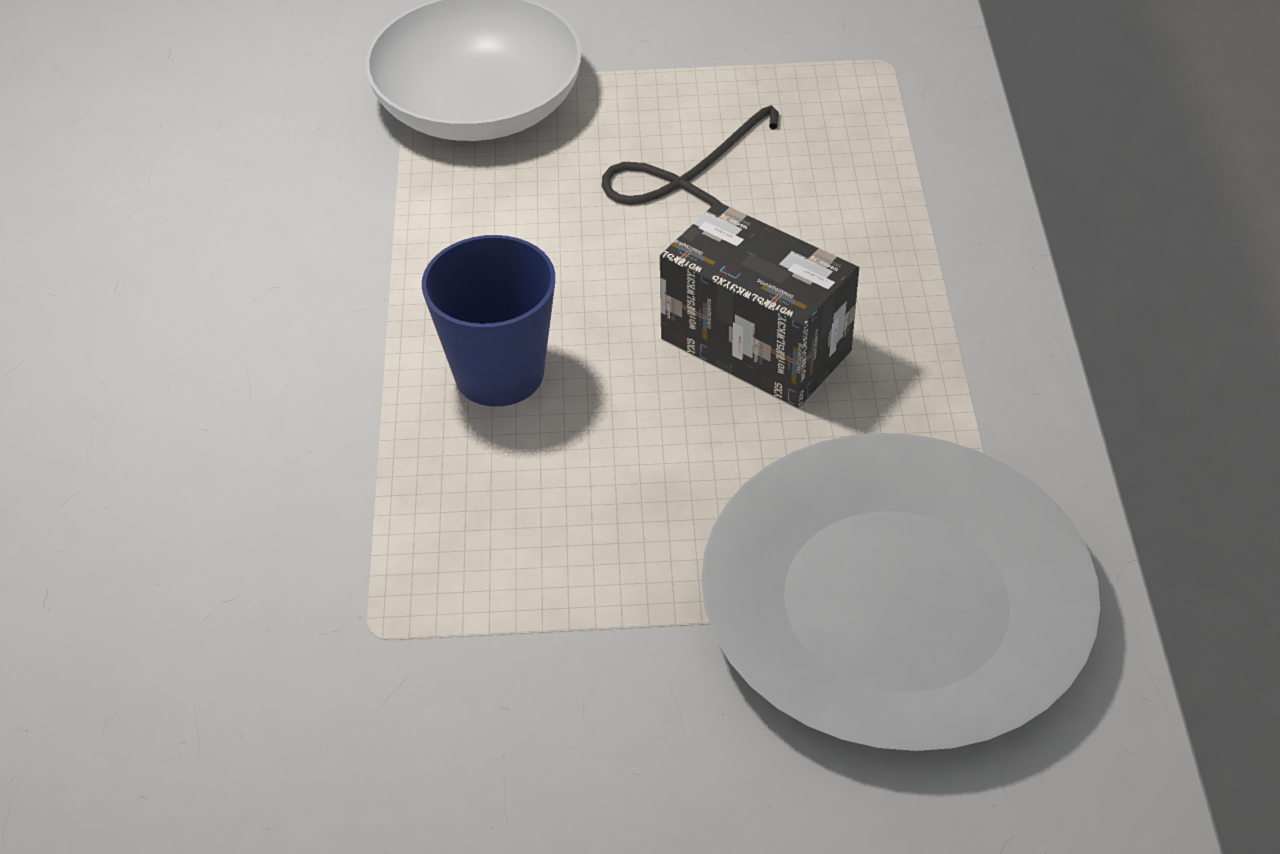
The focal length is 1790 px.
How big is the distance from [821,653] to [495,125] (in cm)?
50.8

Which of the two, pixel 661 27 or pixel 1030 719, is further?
pixel 661 27

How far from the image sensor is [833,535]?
112.4 centimetres

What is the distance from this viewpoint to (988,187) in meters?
1.350

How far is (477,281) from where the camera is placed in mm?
1211

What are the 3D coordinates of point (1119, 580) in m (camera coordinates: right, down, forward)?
(0.295, 0.094, 1.101)

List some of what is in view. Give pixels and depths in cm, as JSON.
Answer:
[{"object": "bowl", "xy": [474, 66], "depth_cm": 145.7}, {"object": "plate", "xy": [900, 591], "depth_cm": 109.3}]

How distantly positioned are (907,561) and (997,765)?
148mm

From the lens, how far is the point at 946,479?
3.741 feet

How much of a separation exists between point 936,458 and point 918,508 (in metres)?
0.036

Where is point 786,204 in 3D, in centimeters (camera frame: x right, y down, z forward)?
(11.0, -16.7, 134.2)

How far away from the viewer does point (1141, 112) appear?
7.844ft

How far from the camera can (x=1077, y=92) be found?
7.948 ft

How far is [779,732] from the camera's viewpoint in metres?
1.033

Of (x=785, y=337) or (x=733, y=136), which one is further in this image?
(x=733, y=136)

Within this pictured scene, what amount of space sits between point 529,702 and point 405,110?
0.515 metres

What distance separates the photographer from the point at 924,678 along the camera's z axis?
3.447 ft
